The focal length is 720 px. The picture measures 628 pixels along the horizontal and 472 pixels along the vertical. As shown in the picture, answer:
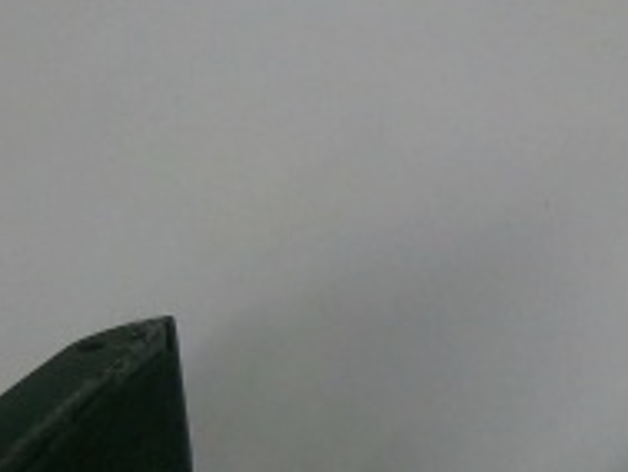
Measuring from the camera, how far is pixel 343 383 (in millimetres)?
142

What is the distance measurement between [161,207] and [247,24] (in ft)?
0.196

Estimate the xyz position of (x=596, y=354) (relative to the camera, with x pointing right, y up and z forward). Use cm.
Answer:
(5.6, -2.3, 13.6)

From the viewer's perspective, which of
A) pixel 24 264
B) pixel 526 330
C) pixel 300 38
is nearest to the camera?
pixel 526 330

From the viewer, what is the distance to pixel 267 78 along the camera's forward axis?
19.1 cm

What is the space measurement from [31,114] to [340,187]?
80mm

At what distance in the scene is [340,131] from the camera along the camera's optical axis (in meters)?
0.178

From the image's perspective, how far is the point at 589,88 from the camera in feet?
0.571

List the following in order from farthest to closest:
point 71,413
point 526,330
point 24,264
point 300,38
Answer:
point 300,38, point 24,264, point 526,330, point 71,413

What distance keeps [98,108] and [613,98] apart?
12.6cm

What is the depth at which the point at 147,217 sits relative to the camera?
17.3 cm

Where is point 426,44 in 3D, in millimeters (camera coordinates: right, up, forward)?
(30, 49, 190)

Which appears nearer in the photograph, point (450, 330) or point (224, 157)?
point (450, 330)

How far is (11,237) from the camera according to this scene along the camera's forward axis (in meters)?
0.175

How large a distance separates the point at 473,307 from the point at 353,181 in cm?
4.2

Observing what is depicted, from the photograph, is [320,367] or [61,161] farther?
[61,161]

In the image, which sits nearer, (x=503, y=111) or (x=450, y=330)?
(x=450, y=330)

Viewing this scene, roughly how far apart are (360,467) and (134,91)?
0.368 ft

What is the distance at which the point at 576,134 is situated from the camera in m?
0.167

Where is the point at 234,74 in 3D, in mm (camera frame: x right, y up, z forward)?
(-19, 40, 193)

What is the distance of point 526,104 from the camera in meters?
0.174

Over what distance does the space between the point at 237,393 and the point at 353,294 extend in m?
0.031

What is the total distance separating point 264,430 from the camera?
0.140 metres
